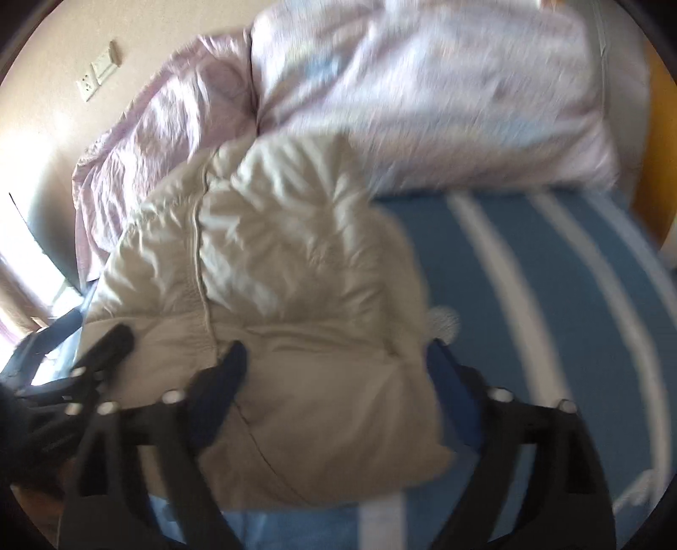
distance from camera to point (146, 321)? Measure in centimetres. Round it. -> 12 cm.
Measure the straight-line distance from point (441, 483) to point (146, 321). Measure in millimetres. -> 201 mm.
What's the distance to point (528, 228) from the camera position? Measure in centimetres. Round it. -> 24 cm.
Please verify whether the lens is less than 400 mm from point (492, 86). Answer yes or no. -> Yes.
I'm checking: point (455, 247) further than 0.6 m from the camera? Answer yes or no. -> No.
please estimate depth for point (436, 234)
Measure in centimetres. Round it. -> 26 cm.
